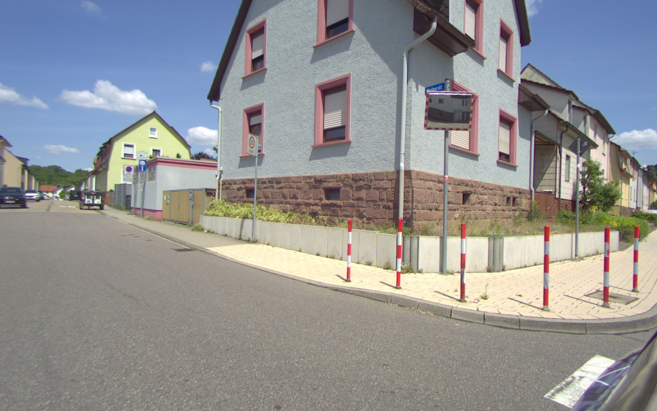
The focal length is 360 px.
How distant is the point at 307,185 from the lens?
10528 mm

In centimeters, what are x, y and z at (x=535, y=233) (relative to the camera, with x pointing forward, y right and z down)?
(832, 474, 62)

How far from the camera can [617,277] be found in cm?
724

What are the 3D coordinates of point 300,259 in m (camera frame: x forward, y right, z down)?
(8.21, -0.64, 1.19)

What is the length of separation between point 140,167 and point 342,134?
15.9 metres

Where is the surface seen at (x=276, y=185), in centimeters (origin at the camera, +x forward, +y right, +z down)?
(1158, -170, -61)

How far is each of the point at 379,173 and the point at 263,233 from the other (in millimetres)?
4045

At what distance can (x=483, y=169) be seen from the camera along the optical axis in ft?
36.3

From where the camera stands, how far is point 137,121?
4036 cm

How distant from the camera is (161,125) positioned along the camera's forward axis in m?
42.2

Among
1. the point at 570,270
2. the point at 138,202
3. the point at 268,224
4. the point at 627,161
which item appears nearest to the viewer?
the point at 570,270

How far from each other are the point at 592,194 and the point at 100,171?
50.3 meters

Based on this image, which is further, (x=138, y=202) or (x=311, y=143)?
(x=138, y=202)

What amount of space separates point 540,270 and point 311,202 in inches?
229

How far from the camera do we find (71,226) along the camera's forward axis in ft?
44.8

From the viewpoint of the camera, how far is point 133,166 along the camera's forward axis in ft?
76.1

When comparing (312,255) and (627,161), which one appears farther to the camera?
(627,161)

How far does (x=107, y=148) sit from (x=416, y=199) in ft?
140

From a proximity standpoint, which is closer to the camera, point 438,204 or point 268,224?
point 438,204

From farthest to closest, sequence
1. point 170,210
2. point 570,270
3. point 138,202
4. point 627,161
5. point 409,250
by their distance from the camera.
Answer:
point 627,161 > point 138,202 > point 170,210 > point 570,270 > point 409,250

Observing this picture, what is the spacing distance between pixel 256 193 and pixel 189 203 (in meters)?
4.81

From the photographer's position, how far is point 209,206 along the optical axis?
1398 cm

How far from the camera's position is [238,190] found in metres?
13.2
